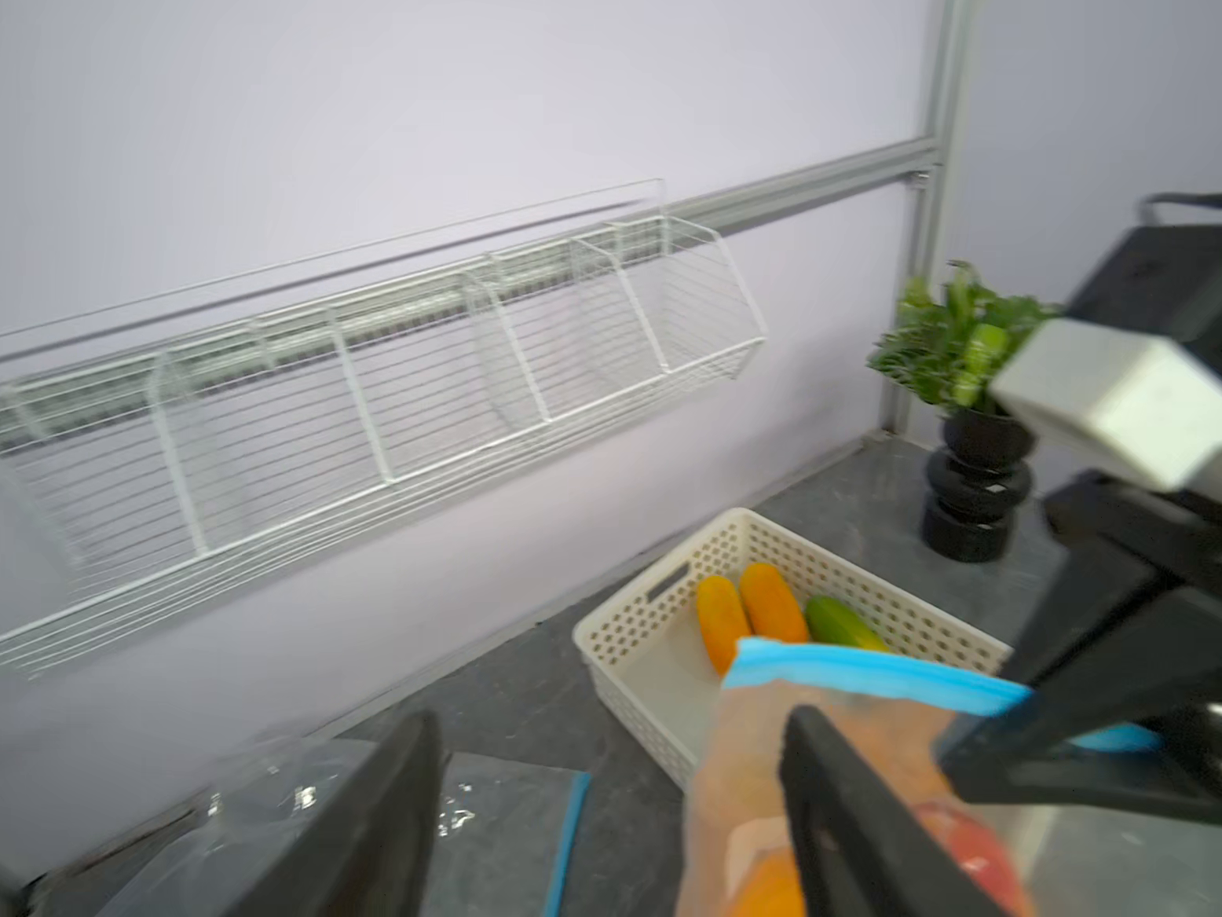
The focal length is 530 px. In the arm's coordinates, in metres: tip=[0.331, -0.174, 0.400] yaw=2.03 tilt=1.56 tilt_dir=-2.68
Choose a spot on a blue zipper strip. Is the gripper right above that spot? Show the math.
Blue zipper strip: pixel (926, 679)
Going straight down, the gripper lands: below the image
Offset right in the image ≈ 0.087 m
Offset up in the image ≈ 0.045 m
Image right, in the arm's axes = (cos(yaw), sin(yaw)) = (cos(2.03), sin(2.03)) = (-0.443, 0.896)
Image up, in the arm's axes = (-sin(yaw), cos(yaw)) = (-0.896, -0.443)
Move = offset right × image right + offset up × image up = 0.087 × (-0.443, 0.896) + 0.045 × (-0.896, -0.443) = (-0.079, 0.058) m
New position = tip + move = (0.331, -0.174) + (-0.079, 0.058) = (0.252, -0.116) m
Distance to move = √((-0.079)² + 0.058²) = 0.098 m
Lined up (within 0.02 m)? 0.098 ≥ 0.02, so no
